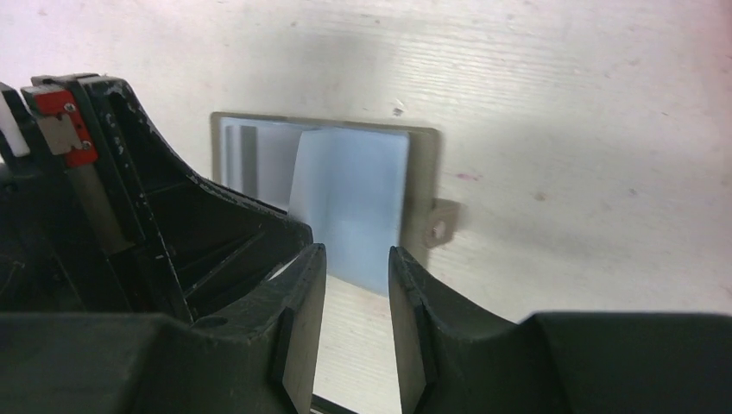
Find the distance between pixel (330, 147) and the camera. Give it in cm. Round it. 23 centimetres.
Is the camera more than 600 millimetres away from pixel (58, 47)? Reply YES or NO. NO.
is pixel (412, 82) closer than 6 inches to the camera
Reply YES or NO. NO.
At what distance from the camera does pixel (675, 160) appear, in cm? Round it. It's roughly 18 centimetres from the lens.
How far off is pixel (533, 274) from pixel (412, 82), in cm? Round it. 13 centimetres or so.
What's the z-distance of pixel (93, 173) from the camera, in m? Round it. Approximately 0.10 metres.
